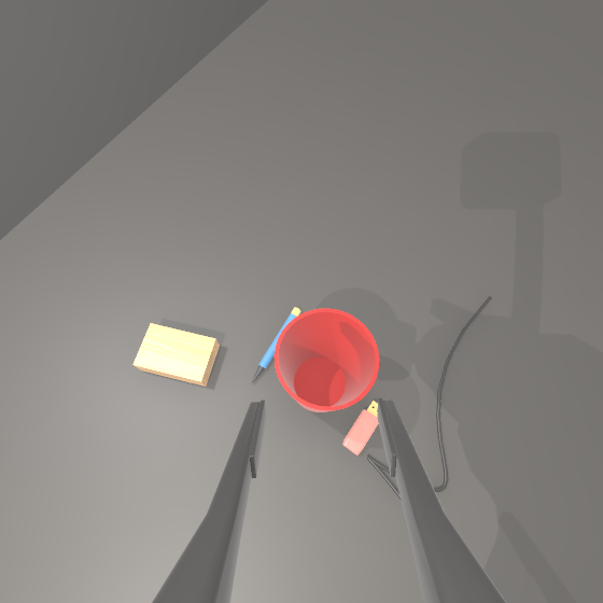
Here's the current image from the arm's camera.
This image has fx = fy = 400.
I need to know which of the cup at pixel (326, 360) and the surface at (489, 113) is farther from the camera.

the surface at (489, 113)

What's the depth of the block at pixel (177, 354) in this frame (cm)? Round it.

37 centimeters

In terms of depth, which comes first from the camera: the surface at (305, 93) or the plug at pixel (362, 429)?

the plug at pixel (362, 429)

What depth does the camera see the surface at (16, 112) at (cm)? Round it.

51 centimeters

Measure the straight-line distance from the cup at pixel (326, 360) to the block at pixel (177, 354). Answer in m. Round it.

0.14 meters

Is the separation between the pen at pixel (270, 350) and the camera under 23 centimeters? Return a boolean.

false

